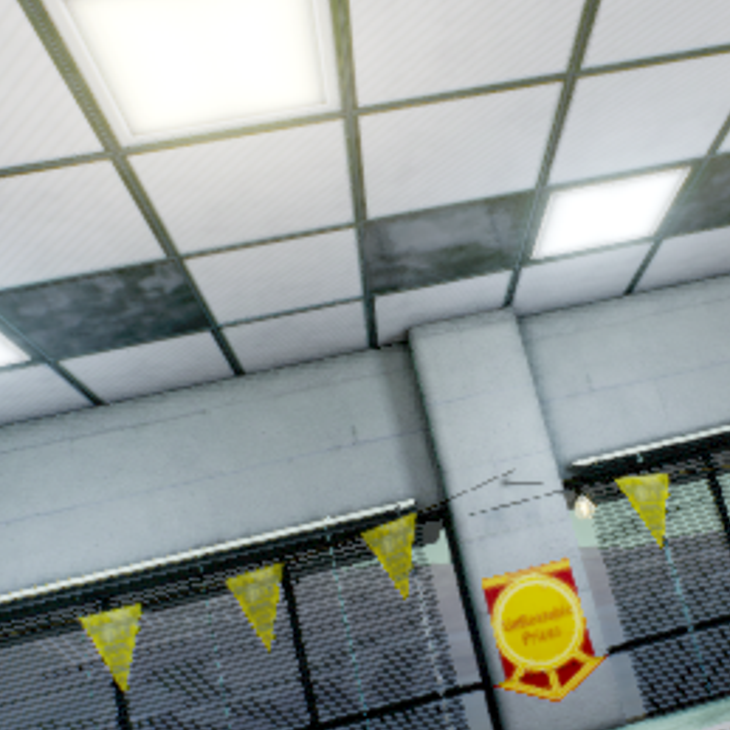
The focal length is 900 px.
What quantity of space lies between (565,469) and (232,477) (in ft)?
7.03

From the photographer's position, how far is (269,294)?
4968mm

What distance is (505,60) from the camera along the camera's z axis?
11.3 ft

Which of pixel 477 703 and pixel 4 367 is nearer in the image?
pixel 4 367

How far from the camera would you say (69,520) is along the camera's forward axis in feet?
19.1

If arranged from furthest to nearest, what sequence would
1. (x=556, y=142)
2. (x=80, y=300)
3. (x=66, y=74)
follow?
1. (x=80, y=300)
2. (x=556, y=142)
3. (x=66, y=74)

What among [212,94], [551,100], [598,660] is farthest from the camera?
[598,660]

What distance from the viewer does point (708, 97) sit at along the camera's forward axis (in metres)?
3.94

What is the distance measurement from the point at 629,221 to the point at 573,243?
13.4 inches

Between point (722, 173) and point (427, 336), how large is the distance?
6.81ft

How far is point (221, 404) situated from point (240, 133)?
8.96 ft

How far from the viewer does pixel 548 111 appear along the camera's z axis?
12.5 feet

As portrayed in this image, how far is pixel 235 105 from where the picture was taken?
3417mm

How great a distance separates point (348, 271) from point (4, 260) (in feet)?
5.35

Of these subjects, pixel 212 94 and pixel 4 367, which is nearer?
pixel 212 94

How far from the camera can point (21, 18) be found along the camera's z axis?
2.87m

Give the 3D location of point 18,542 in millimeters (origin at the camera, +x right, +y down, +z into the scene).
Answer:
(-2080, 1120, 5794)

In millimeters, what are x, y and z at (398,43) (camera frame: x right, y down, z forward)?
(142, -1102, 3251)

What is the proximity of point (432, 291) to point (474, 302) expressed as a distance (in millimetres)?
427

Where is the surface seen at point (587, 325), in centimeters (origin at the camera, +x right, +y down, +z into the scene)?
(156, -25, 608)

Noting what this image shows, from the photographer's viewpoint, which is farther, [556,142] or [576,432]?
[576,432]

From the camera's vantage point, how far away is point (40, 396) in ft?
18.6

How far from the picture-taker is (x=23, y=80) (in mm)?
3114
